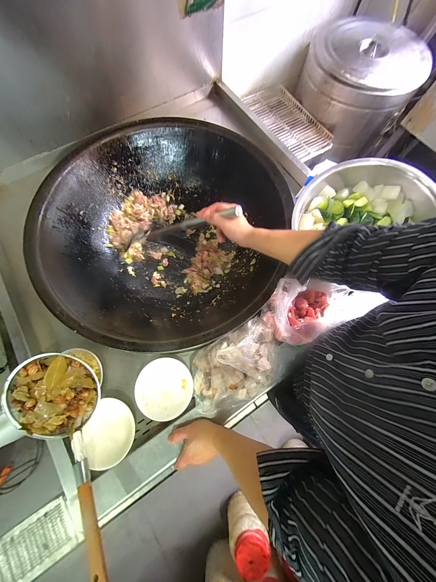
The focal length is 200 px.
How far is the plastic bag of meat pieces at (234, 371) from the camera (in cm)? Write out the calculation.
Opposite edges: (193, 395), (276, 345)
Physical size ~ 24.4 cm
Size in pixels = sqrt((276 - 193)**2 + (395 - 345)**2) = 97 px
Distance from the camera = focal length * physical size / size in pixels = 200 * 24.4 / 97 = 50.3 cm
